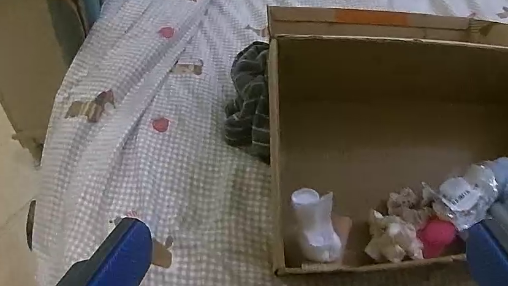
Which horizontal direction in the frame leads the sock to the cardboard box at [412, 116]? right
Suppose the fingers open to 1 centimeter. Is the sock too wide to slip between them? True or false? true
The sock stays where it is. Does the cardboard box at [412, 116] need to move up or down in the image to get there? down
